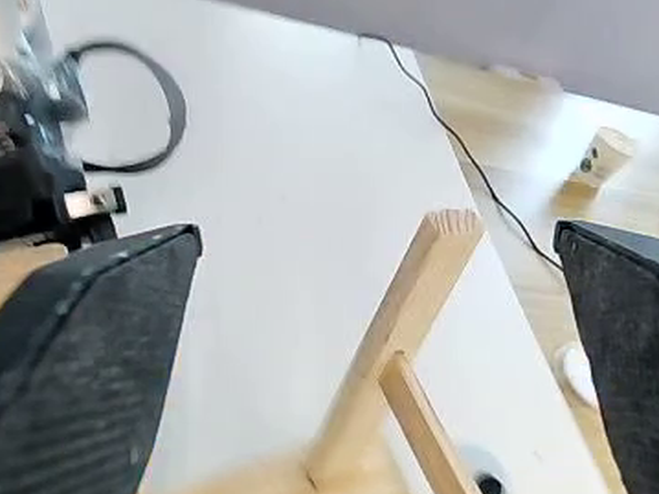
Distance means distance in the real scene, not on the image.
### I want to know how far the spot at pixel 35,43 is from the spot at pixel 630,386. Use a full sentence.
distance from the spot at pixel 35,43 to the spot at pixel 630,386 is roughly 11.3 in

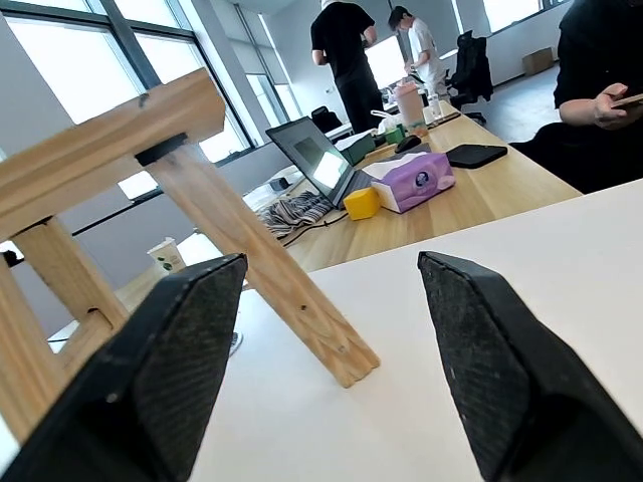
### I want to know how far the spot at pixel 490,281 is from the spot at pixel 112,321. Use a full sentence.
distance from the spot at pixel 490,281 to the spot at pixel 112,321 is roughly 12.2 in

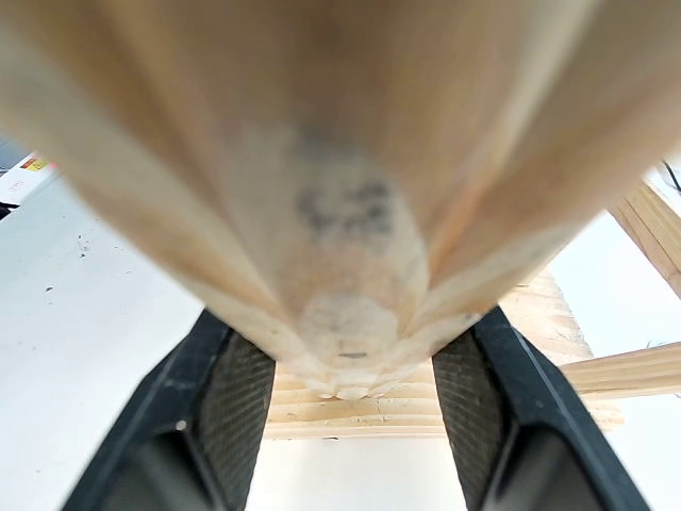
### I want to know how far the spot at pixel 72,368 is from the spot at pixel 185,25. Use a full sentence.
distance from the spot at pixel 72,368 to the spot at pixel 185,25 is roughly 9.2 in

